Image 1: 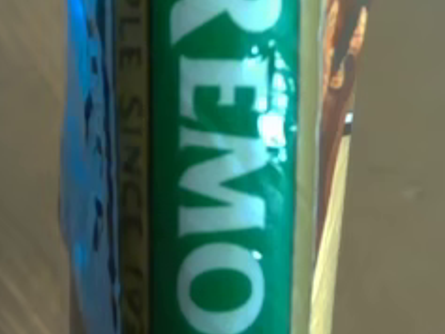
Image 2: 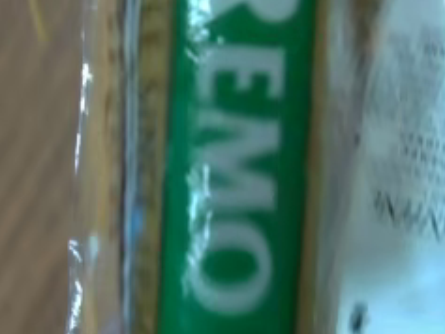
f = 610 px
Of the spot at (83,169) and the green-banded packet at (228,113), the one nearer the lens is the green-banded packet at (228,113).
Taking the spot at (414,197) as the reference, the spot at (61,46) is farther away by 3 inches.
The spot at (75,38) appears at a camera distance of 7 inches.
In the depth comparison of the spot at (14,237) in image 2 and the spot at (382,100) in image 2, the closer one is the spot at (382,100) in image 2.
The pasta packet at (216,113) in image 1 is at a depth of 2 inches.
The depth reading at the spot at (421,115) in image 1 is 11 inches.
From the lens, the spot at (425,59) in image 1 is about 10 inches away.
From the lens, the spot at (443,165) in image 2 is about 5 inches away.
